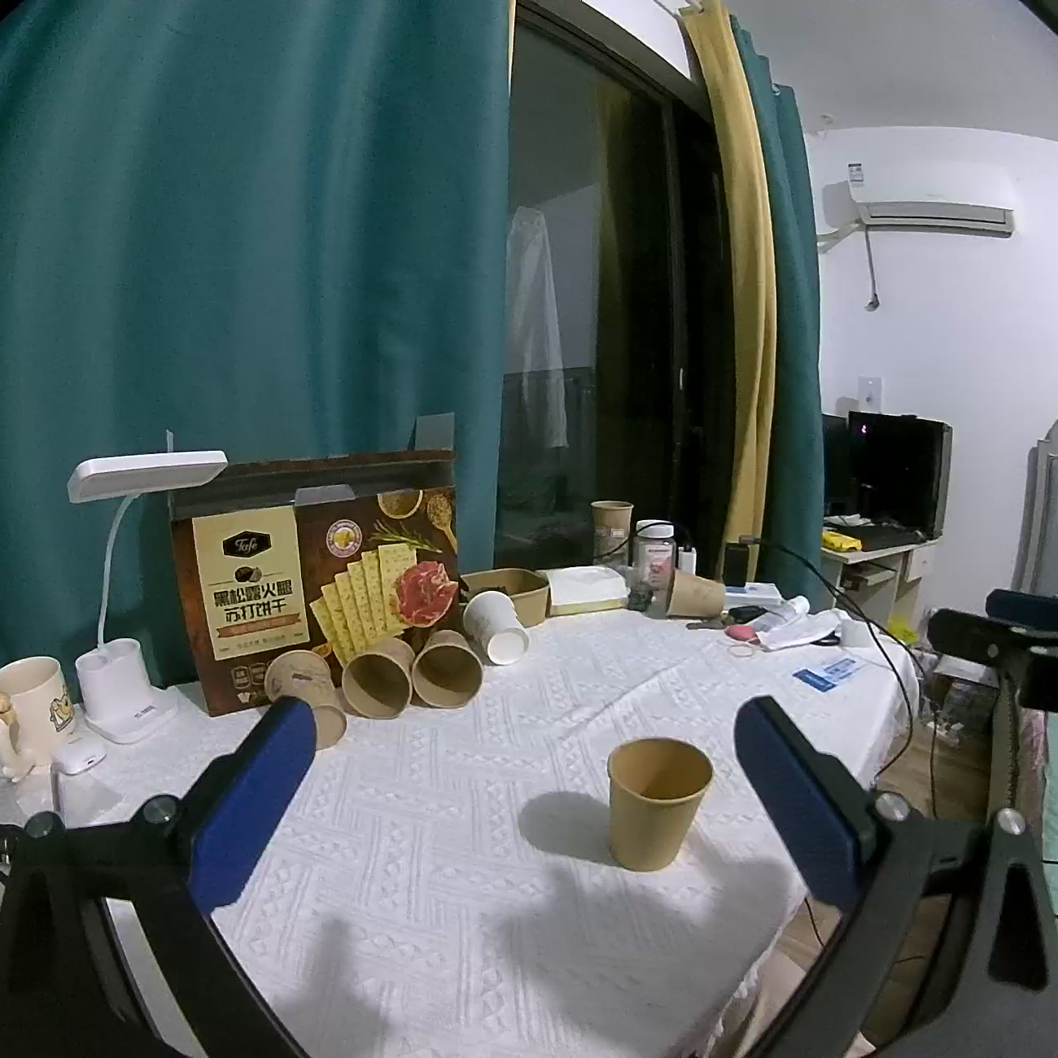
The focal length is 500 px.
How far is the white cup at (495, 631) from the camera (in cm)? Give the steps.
Real size ≈ 10.3 cm
Opposite edges: (477, 594), (512, 664)
Size in the image = √((512 - 477)² + (664 - 594)²) = 78 px
Depth = focal length · real size / size in the image = 500 · 10.3 / 78 = 66.0 cm
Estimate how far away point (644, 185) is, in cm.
120.3
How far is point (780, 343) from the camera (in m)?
1.098
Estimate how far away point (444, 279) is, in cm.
59.7
